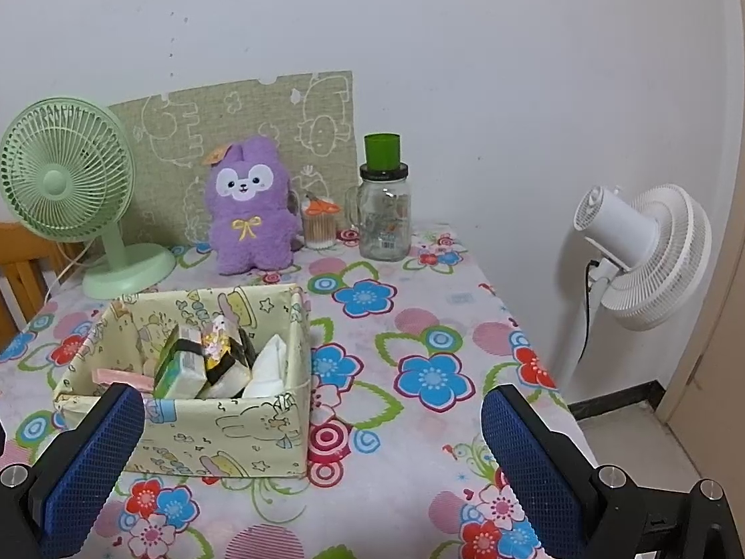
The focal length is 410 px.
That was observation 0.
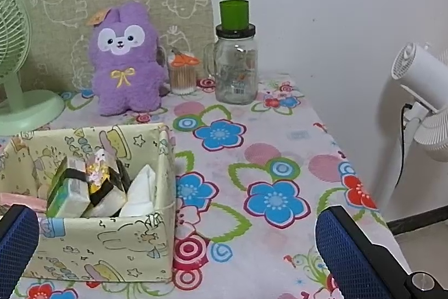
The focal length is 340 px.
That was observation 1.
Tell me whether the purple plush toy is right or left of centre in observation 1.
left
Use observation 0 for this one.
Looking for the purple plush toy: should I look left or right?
left
